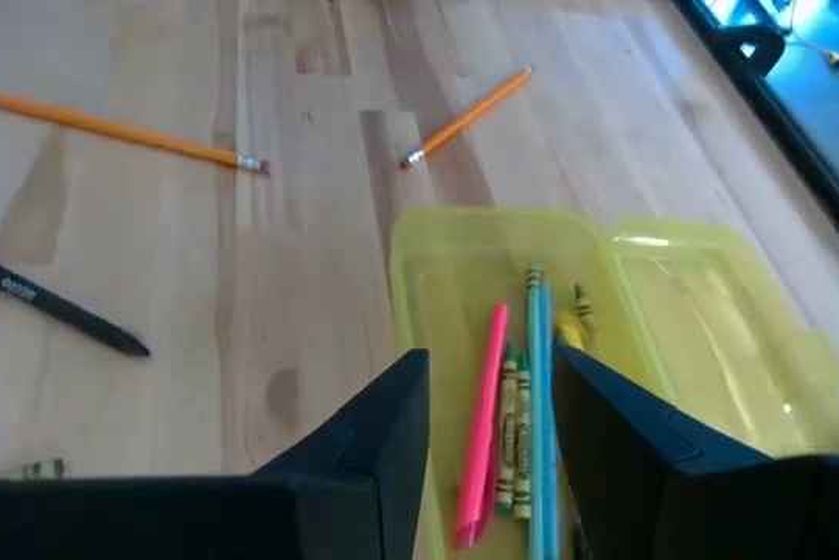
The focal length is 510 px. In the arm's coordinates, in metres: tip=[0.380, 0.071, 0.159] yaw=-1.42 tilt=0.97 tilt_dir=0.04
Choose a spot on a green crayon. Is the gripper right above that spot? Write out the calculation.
Green crayon: at (510, 366)
Spot straight below the gripper: (406, 513)
Gap right in the picture ≈ 0.055 m
Gap up in the picture ≈ 0.079 m
Picture right, in the arm's axes = (cos(yaw), sin(yaw)) = (cos(-1.42), sin(-1.42)) = (0.150, -0.989)
Picture up, in the arm's axes = (-sin(yaw), cos(yaw)) = (0.989, 0.150)
Move = gap right × picture right + gap up × picture up = 0.055 × (0.150, -0.989) + 0.079 × (0.989, 0.150) = (0.086, -0.043) m
New position = tip + move = (0.380, 0.071) + (0.086, -0.043) = (0.466, 0.028) m
Length of the move = √(0.086² + (-0.043)²) = 0.096 m
Lined up (within 0.02 m)? 0.096 ≥ 0.02, so no
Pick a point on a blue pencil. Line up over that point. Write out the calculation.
Blue pencil: at (533, 277)
Spot straight below the gripper: (406, 513)
Gap right in the picture ≈ 0.076 m
Gap up in the picture ≈ 0.143 m
Picture right, in the arm's axes = (cos(yaw), sin(yaw)) = (cos(-1.42), sin(-1.42)) = (0.150, -0.989)
Picture up, in the arm's axes = (-sin(yaw), cos(yaw)) = (0.989, 0.150)
Move = gap right × picture right + gap up × picture up = 0.076 × (0.150, -0.989) + 0.143 × (0.989, 0.150) = (0.153, -0.054) m
New position = tip + move = (0.380, 0.071) + (0.153, -0.054) = (0.533, 0.017) m
Length of the move = √(0.153² + (-0.054)²) = 0.162 m
Lined up to begin with (within 0.02 m)? 0.162 ≥ 0.02, so no
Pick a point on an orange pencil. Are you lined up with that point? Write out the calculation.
Orange pencil: at (61, 115)
Spot straight below the gripper: (406, 513)
Gap right in the picture ≈ -0.234 m
Gap up in the picture ≈ 0.222 m
Picture right, in the arm's axes = (cos(yaw), sin(yaw)) = (cos(-1.42), sin(-1.42)) = (0.150, -0.989)
Picture up, in the arm's axes = (-sin(yaw), cos(yaw)) = (0.989, 0.150)
Move = gap right × picture right + gap up × picture up = -0.234 × (0.150, -0.989) + 0.222 × (0.989, 0.150) = (0.184, 0.265) m
New position = tip + move = (0.380, 0.071) + (0.184, 0.265) = (0.564, 0.336) m
Length of the move = √(0.184² + 0.265²) = 0.323 m
Lined up (within 0.02 m)? 0.323 ≥ 0.02, so no
